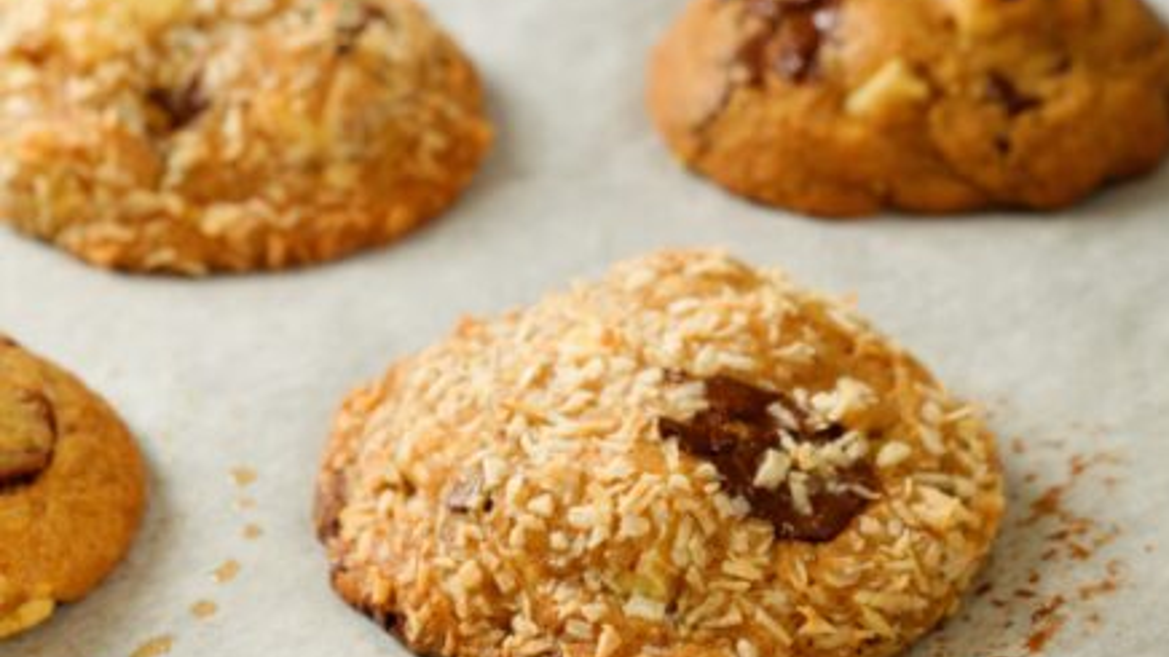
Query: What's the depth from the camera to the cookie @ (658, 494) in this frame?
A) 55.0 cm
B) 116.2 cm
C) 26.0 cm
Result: A
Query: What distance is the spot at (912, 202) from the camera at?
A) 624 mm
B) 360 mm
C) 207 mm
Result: A
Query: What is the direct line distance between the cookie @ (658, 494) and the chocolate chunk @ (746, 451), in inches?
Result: 0.5 in
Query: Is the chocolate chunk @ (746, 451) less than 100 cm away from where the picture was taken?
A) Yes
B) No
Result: A
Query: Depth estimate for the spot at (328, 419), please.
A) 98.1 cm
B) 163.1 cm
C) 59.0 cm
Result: C
